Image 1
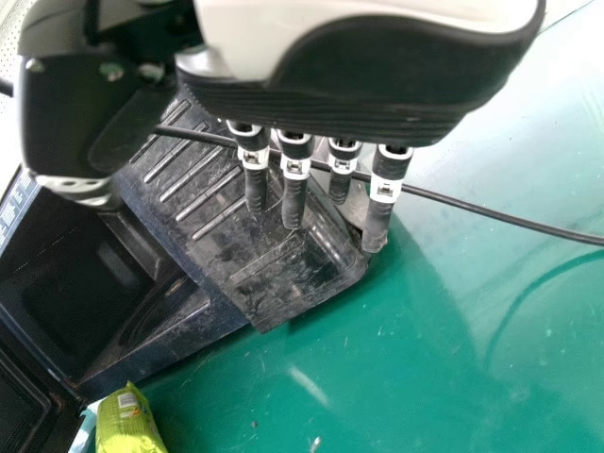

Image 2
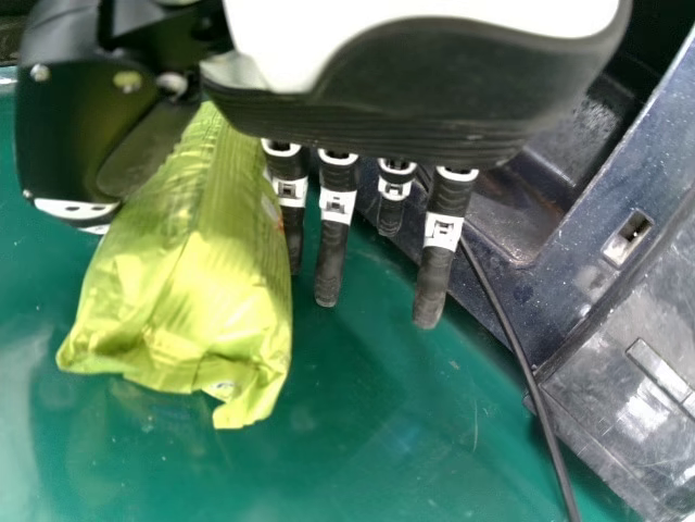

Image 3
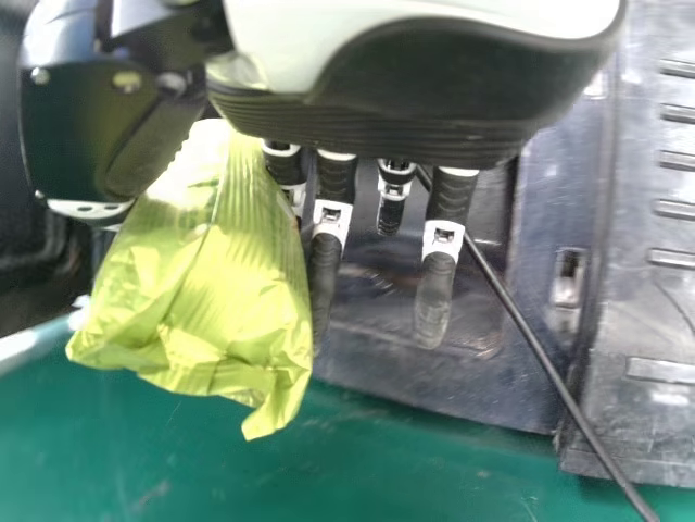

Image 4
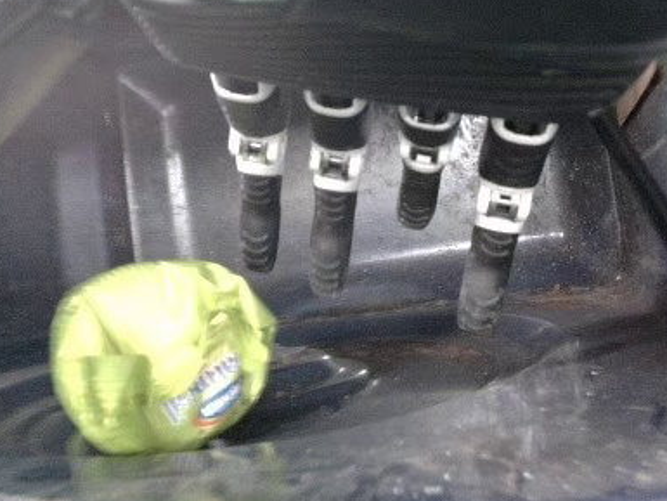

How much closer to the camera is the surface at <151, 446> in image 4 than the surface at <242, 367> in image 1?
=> 5.0 inches
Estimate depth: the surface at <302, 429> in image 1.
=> 6.8 inches
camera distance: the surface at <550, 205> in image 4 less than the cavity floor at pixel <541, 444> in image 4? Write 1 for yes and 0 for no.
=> 0
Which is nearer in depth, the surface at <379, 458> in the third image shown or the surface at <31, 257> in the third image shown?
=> The surface at <379, 458> in the third image shown
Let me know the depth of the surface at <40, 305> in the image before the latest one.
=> 8.5 inches
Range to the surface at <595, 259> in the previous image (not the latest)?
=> 5.7 inches
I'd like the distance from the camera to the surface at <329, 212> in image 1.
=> 9.2 inches
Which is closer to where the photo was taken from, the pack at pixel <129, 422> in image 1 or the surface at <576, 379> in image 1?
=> The surface at <576, 379> in image 1
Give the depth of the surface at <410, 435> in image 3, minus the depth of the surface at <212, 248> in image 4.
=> -8.8 inches
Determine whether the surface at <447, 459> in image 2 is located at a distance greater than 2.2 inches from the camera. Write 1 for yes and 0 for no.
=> 1
